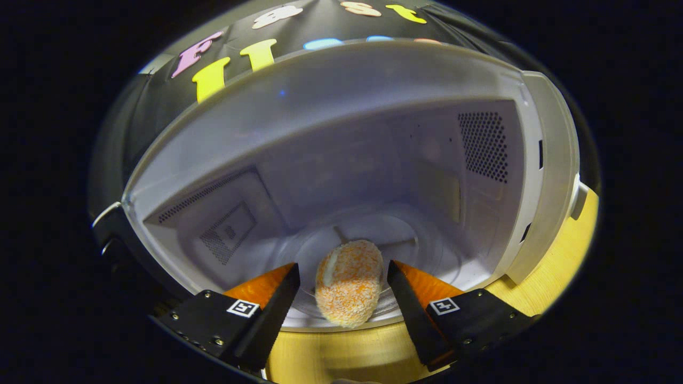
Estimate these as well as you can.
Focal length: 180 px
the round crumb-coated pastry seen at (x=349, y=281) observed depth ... 0.118m
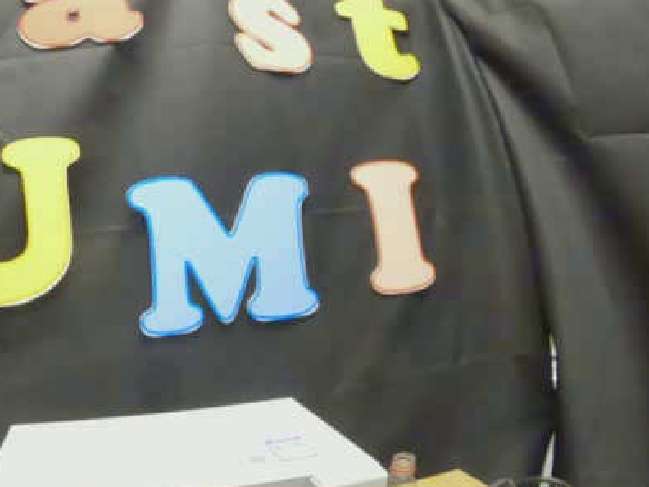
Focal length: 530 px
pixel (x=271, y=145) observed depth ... 1.096m
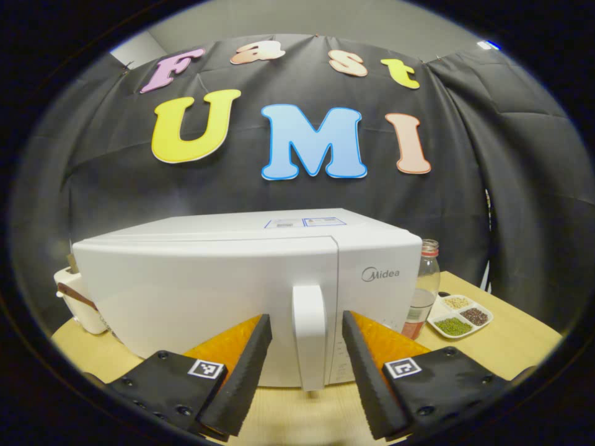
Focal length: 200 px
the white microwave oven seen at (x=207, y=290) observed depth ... 0.150m
